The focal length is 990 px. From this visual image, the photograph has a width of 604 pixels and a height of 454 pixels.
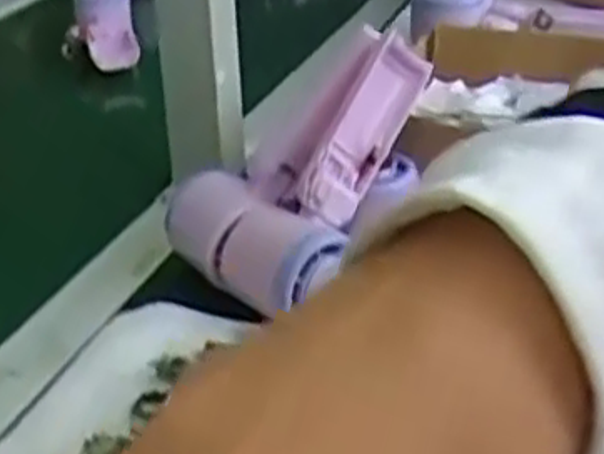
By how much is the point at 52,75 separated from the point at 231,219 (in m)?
0.871

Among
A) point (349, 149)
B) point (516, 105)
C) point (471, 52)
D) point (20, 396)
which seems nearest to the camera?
point (20, 396)

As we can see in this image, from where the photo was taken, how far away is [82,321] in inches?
21.10

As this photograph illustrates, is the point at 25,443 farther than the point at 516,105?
No

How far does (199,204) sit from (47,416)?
0.525ft

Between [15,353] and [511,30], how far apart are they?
0.442m

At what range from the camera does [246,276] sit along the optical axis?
0.513m

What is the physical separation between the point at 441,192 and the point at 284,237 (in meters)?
0.305

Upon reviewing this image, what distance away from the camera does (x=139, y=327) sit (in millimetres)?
496

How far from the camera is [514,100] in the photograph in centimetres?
68.1

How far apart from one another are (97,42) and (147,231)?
0.345m

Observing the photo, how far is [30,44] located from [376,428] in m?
1.209

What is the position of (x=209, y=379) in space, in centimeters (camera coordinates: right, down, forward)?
(-2.0, 3.3, 21.7)

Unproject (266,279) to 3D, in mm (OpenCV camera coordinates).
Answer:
(-18, 26, 501)

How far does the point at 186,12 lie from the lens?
1.997 ft

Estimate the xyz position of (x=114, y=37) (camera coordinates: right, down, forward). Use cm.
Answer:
(-17.3, -17.4, 89.9)

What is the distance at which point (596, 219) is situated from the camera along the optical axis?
0.208 meters

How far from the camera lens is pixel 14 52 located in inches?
52.24

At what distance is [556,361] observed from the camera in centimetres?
20.0

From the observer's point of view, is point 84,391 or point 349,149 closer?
point 84,391

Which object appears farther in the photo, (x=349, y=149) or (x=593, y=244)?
(x=349, y=149)

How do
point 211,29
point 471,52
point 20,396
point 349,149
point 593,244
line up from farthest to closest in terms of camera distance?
1. point 471,52
2. point 211,29
3. point 349,149
4. point 20,396
5. point 593,244

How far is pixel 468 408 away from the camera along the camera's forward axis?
20.0 centimetres
